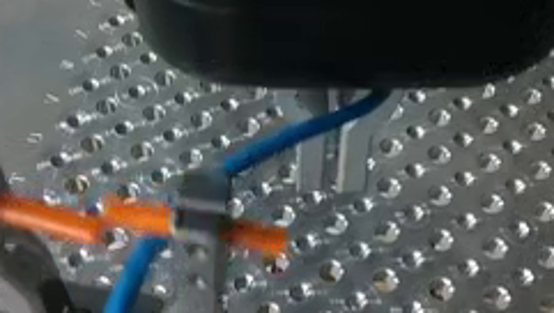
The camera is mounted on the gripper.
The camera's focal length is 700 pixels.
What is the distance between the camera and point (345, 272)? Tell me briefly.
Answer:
About 256 millimeters from the camera.
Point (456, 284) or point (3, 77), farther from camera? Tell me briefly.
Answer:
My answer is point (3, 77).
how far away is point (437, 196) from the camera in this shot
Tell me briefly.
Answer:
Depth: 280 millimeters.
